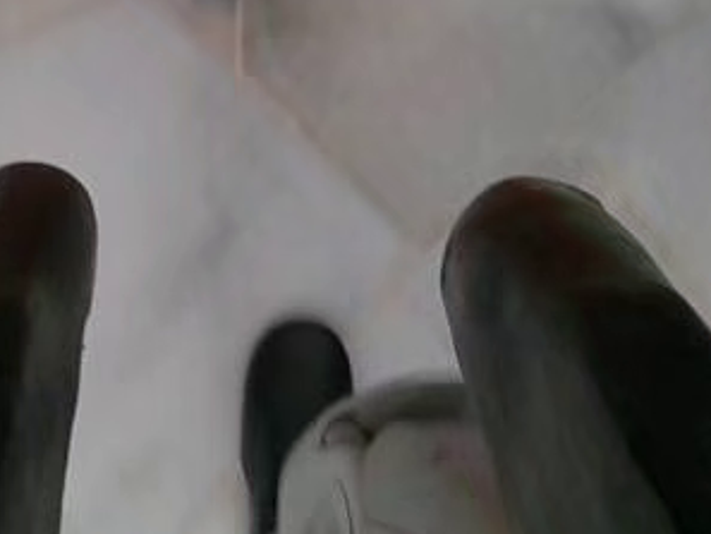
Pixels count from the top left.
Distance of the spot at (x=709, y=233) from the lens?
Around 0.681 m.
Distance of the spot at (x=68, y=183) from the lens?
Around 0.100 m.
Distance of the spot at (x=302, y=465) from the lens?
Around 0.337 m.
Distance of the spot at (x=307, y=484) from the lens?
Around 0.329 m.
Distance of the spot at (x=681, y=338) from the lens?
Around 0.078 m.
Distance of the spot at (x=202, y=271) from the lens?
Around 0.631 m.
